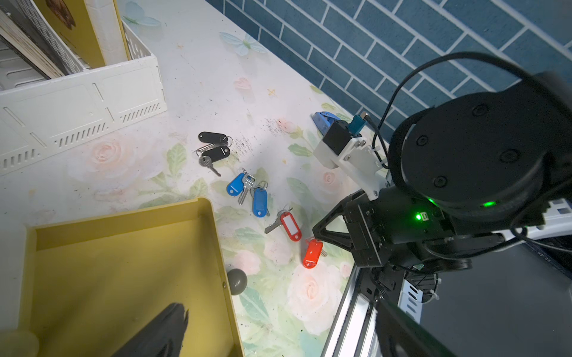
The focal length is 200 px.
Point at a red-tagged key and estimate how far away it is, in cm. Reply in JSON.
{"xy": [312, 253], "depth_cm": 30.0}
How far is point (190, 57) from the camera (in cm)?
41.6
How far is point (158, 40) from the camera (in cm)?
40.8
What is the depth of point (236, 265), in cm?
27.8
